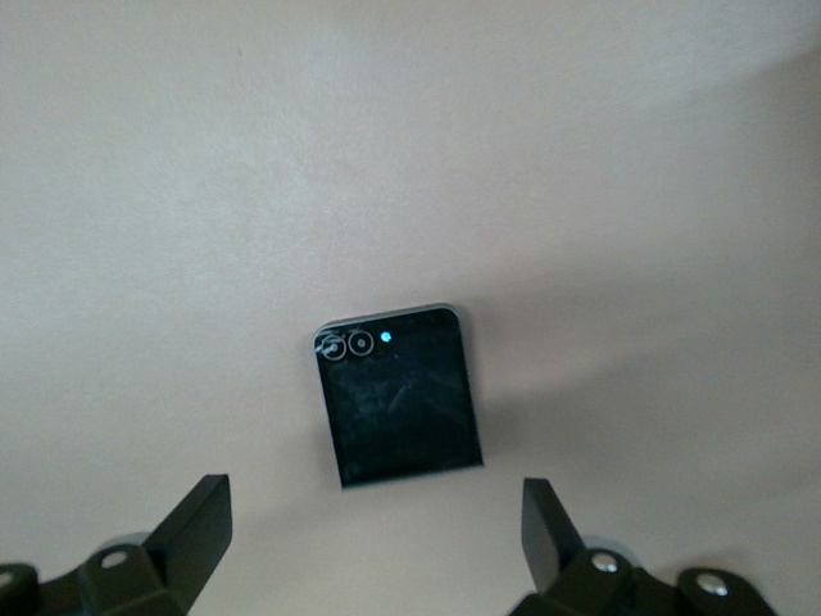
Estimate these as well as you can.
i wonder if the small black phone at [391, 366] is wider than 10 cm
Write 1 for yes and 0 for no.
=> 0
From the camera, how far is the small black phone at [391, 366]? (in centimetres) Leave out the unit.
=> 24.1
